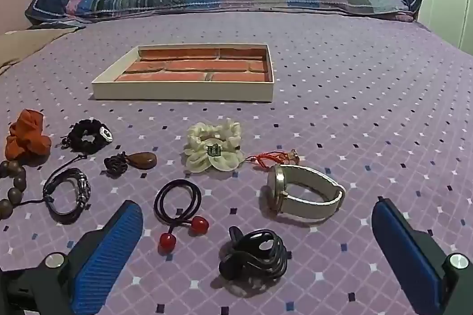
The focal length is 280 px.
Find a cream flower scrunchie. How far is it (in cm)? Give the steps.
Position in the image: (213, 145)
Edge pixels: (183, 150), (240, 143)
Span in the image = √((240 - 183)² + (150 - 143)²) = 57 px
Real span ≈ 7.0 cm
Distance from the camera = focal length · real span / span in the image = 280 · 7.0 / 57 = 34.4 cm
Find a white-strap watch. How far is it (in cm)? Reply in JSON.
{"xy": [281, 176], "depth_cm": 26.0}
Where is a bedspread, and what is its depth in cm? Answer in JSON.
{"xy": [381, 107], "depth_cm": 46.7}
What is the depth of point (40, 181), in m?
0.271
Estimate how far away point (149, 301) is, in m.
0.187
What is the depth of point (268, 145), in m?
0.360
